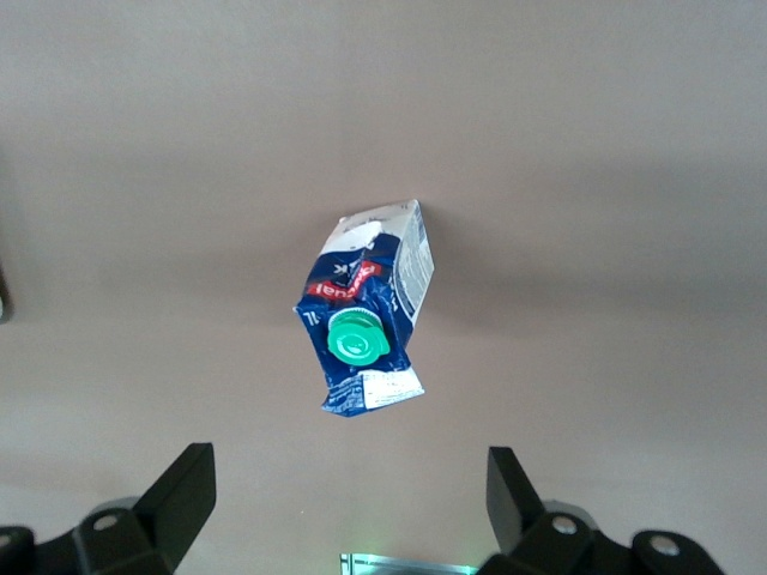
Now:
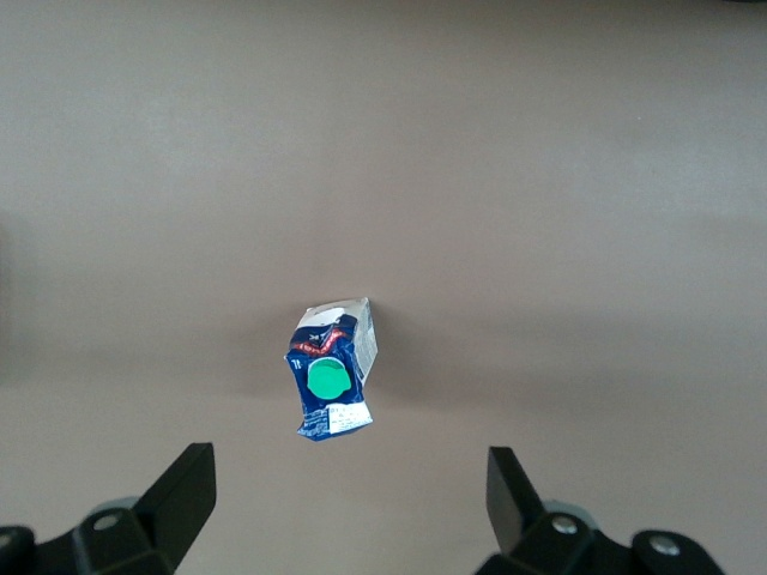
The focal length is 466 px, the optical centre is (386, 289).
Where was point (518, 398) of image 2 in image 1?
[621, 322]
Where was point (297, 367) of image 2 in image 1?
[313, 322]
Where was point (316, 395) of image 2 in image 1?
[343, 360]
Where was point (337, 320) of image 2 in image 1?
[371, 243]
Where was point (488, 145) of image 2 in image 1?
out of view
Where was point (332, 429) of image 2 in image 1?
[368, 403]
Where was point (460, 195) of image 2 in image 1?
[550, 36]
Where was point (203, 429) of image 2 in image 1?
[236, 362]
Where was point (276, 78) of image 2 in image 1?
out of view
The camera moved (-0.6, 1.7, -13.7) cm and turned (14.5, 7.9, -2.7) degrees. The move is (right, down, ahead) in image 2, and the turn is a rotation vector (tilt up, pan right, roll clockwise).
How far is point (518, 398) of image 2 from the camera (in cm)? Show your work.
In image 1: (621, 322)
Lens distortion: small
Without the rotation = (621, 322) rotated by (-14.5, -7.9, 2.7) degrees = (550, 450)
Parallax in y = 450 - 398 = 52 px
Pixels from centre = 450 - 289 = 161 px
Depth = (focal length * move down - pixels from centre * move ahead) / parallax = (466 * 1.7 - 161 * (-13.7)) / 52 = (792.2 - (-2205.7)) / 52 = 2997.9 / 52 = 57.7 cm
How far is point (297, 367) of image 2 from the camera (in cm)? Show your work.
In image 1: (313, 322)
Lens distortion: small
Without the rotation = (313, 322) rotated by (-14.5, -7.9, 2.7) degrees = (235, 443)
Parallax in y = 443 - 367 = 76 px
Pixels from centre = 443 - 289 = 154 px
Depth = (focal length * move down - pixels from centre * move ahead) / parallax = (466 * 1.7 - 154 * (-13.7)) / 76 = (792.2 - (-2109.8)) / 76 = 2902 / 76 = 38.2 cm
